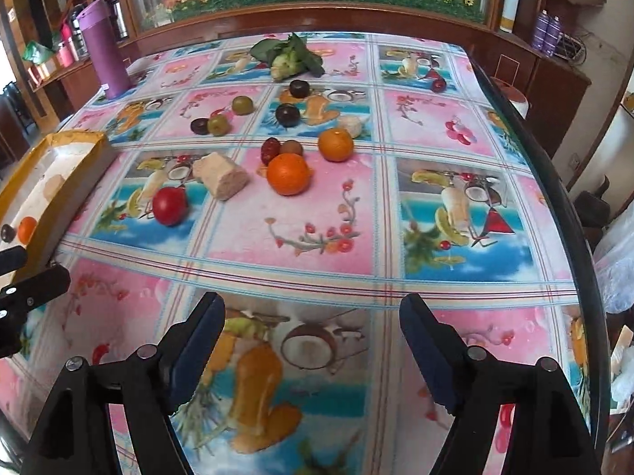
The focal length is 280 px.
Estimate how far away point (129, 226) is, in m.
0.217
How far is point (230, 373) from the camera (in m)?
0.145
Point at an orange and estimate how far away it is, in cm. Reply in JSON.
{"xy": [287, 172], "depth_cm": 21.0}
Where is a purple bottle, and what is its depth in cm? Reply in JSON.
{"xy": [114, 82], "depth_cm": 40.0}
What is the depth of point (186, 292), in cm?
17.9
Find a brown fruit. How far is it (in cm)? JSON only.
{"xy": [290, 145], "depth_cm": 23.7}
